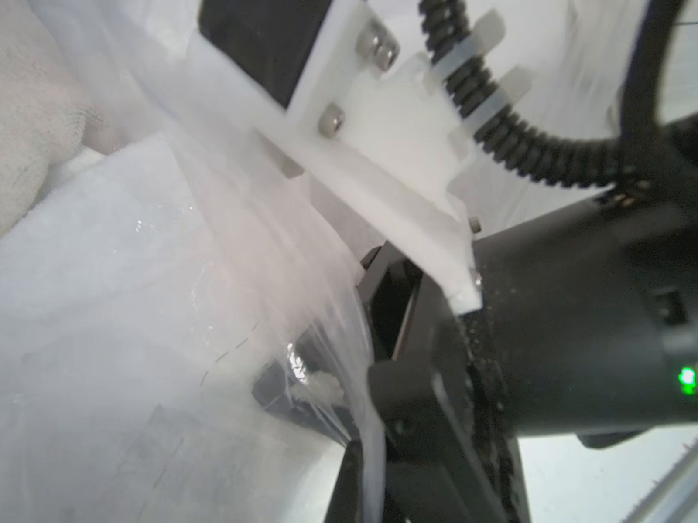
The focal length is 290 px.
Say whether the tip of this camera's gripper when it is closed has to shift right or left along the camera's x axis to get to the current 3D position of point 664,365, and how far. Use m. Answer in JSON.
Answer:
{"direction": "right", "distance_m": 0.068}

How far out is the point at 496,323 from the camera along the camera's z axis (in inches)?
2.86

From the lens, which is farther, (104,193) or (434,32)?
(104,193)

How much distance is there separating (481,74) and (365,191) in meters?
0.033

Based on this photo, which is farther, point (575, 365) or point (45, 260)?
point (45, 260)

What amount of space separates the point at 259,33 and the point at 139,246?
141 mm

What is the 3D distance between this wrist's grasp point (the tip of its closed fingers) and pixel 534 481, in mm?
160

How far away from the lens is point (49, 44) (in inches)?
6.58

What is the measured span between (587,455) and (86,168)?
34.3 cm

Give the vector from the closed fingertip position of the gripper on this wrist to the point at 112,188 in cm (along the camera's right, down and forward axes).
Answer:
(-12.9, -9.2, 6.7)

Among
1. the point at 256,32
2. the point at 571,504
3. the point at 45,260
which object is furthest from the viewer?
the point at 571,504

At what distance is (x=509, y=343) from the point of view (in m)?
0.072

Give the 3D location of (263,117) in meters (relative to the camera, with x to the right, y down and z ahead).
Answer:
(-0.019, -0.030, 0.066)

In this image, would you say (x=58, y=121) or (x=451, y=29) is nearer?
(x=451, y=29)

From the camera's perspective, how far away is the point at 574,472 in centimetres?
18.2

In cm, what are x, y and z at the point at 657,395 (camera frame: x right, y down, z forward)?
(6.7, 2.7, 6.5)

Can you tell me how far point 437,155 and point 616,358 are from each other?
58 millimetres

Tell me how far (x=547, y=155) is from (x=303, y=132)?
5.6 centimetres

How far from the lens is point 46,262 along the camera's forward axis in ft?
0.477

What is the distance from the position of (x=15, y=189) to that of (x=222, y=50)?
164mm

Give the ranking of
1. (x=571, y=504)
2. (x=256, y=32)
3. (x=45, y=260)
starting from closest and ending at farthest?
(x=256, y=32) < (x=45, y=260) < (x=571, y=504)

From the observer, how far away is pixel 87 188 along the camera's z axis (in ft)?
0.516

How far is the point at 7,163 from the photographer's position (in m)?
0.144

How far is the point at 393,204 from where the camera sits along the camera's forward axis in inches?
2.86

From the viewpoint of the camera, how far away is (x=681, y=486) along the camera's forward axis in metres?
0.185

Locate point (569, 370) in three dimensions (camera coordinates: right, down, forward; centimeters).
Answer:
(5.1, 2.4, 6.8)

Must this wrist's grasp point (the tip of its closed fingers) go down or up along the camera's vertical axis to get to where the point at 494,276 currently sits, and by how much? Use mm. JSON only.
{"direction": "up", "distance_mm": 50}
